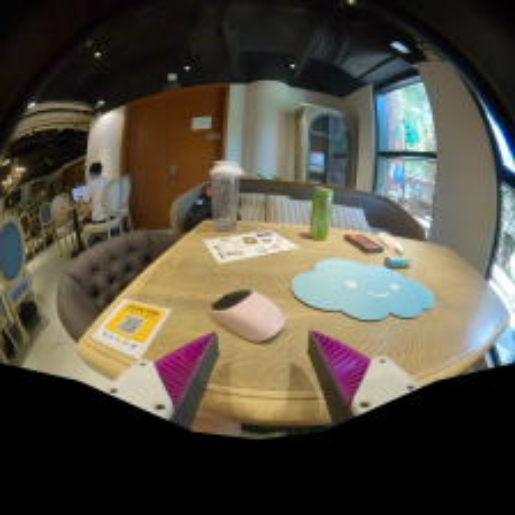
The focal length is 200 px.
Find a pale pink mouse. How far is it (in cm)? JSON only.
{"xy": [249, 313], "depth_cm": 24.0}
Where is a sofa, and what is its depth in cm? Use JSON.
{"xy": [277, 208], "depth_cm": 138.9}
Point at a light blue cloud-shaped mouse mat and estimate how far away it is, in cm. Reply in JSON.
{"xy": [362, 288], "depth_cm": 33.8}
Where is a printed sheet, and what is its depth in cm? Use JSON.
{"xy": [249, 244], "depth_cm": 52.1}
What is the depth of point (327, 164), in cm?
244.4
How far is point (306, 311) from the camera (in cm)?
28.5
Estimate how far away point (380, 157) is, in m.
2.00
